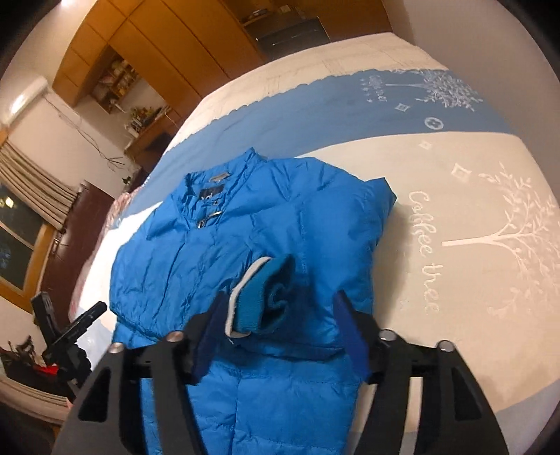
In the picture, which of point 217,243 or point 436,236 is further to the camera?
point 217,243

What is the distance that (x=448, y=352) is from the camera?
0.182 feet

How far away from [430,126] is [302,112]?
244 millimetres

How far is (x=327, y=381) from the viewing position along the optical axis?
141 millimetres

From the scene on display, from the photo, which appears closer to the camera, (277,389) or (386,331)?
(386,331)

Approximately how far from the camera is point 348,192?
0.189 m

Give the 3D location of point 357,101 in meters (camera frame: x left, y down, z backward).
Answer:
(-0.139, -0.250, -0.316)

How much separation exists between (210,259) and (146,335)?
16.9cm

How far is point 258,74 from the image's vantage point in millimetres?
702

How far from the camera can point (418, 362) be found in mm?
60

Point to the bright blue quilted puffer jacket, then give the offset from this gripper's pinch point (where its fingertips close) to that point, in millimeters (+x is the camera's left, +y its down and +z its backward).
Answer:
(245, 237), offset (41, -38, -114)

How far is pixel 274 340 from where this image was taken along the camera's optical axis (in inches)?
6.62

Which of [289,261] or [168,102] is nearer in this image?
[289,261]

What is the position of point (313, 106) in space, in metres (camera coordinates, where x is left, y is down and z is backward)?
(-0.065, -0.265, -0.368)

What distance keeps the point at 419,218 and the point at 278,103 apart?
0.425m

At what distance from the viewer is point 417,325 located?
0.144 meters

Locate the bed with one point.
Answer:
(472,217)

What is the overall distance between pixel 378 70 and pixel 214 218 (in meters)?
0.498

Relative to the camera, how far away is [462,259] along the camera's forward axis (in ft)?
0.475
